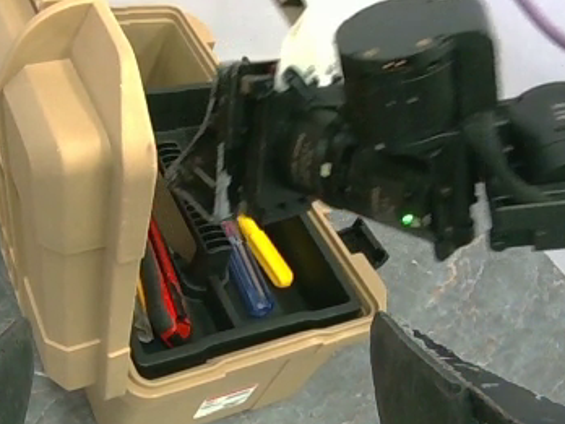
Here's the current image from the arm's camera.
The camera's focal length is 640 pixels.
<question>please estimate depth for the surface at 322,350
a. 0.50 meters b. 0.24 meters</question>
<answer>a.</answer>
<question>Estimate depth: the surface at 231,10.
a. 0.66 meters b. 0.93 meters</question>
<answer>b.</answer>
<question>How much more depth does the surface at 442,314 have than the surface at 539,176?
a. 0.24 meters b. 1.01 meters c. 0.49 meters d. 2.05 meters</question>
<answer>c.</answer>
<question>For this image, determine the depth of the surface at 280,359.
a. 0.47 meters b. 0.32 meters</question>
<answer>a.</answer>
<question>Is it the case that the surface at 354,273 is closer to the camera than the surface at 528,343?
a. Yes b. No</question>
<answer>a.</answer>
